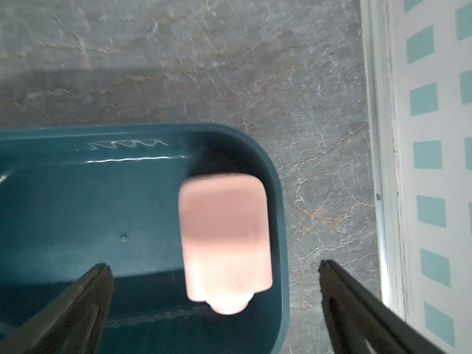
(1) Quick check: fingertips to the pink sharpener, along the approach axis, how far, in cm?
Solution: 2.7 centimetres
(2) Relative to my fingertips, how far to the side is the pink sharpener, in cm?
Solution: right 0.6 centimetres
